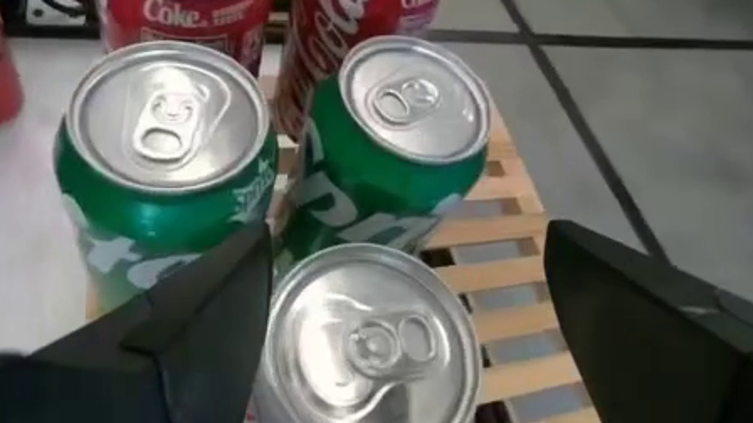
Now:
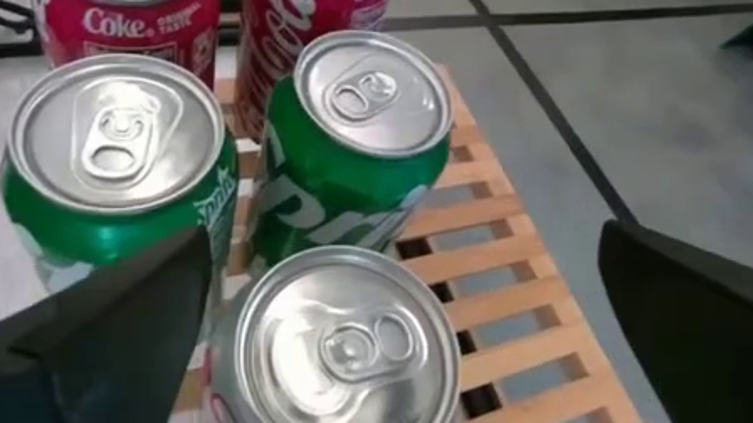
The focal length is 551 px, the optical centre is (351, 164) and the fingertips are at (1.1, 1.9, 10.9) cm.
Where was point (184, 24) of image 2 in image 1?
[236, 18]
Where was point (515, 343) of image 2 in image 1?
[531, 362]
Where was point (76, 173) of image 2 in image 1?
[126, 152]
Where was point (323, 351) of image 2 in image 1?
[347, 345]
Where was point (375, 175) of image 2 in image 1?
[411, 179]
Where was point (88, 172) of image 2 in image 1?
[137, 151]
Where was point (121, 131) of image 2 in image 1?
[171, 115]
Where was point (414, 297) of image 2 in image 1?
[439, 301]
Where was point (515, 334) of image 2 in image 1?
[532, 354]
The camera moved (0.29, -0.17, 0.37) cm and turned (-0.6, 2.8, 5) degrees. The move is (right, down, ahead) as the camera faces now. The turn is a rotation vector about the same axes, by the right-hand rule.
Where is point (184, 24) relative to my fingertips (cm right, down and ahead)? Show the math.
Same point in image 1: (236, 18)
Lens distortion: small, but there's too little parallax to triangulate reliably
Depth ≈ 18.9 cm
Right of the camera = (x - centre x) * depth / focal length = (184 - 351) * 18.9 / 551 = -5.7 cm
Down from the camera = (y - centre y) * depth / focal length = (24 - 164) * 18.9 / 551 = -4.8 cm
From the fingertips = (right, down, depth) - fingertips = (-5.7, -4.8, 18.9) - (1.1, 1.9, 10.9) = (-6.8, -6.7, 8.0) cm
Between the fingers? no
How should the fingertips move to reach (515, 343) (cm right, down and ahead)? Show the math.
Same point in image 1: (531, 362)
Lens distortion: small
Corrected for the turn = (531, 362) rotated by (0.6, -2.8, -5) degrees = (517, 338)
Disparity in y = 338 - 343 = -5 px, too small to triangulate
Depth ≈ 27.3 cm
Right of the camera = (x - centre x) * depth / focal length = (515 - 351) * 27.3 / 551 = 8.1 cm
Down from the camera = (y - centre y) * depth / focal length = (343 - 164) * 27.3 / 551 = 8.9 cm
From the fingertips = (right, down, depth) - fingertips = (8.1, 8.9, 27.3) - (1.1, 1.9, 10.9) = (7.0, 7.0, 16.4) cm
Between the fingers? no
